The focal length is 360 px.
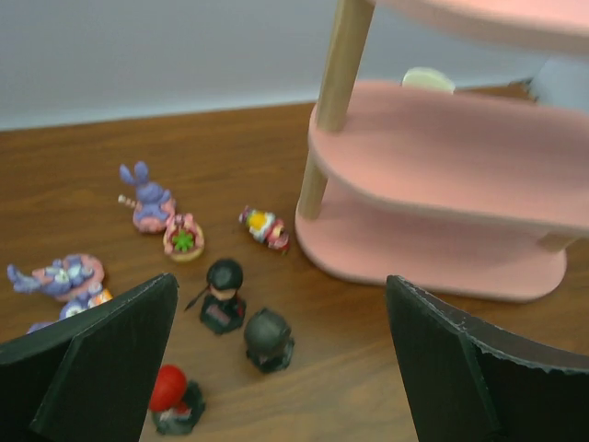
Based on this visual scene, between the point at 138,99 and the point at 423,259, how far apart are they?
1.732ft

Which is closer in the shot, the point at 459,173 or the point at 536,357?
the point at 536,357

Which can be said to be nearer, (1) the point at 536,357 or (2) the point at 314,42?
(1) the point at 536,357

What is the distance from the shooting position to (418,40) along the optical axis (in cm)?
66.8

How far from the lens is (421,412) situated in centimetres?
10.5

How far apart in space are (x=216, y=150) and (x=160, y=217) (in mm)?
165

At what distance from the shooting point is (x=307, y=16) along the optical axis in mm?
568

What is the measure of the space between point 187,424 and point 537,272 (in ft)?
1.60

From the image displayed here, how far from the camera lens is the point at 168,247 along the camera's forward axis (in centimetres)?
45.5

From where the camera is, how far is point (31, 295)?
434mm

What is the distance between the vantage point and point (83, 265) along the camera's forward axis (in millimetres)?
437

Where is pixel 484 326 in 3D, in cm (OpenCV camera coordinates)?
(4.7, 2.6, 9.0)

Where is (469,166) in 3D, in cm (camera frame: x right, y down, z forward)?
(17.1, -5.8, 36.1)

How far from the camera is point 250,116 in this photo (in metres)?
0.65

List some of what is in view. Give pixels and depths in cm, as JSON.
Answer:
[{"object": "upright purple creature", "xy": [145, 195], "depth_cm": 47.2}]

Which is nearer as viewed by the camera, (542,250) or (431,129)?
(431,129)

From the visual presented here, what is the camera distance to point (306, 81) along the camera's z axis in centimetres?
67.0

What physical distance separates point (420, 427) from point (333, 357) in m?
0.34
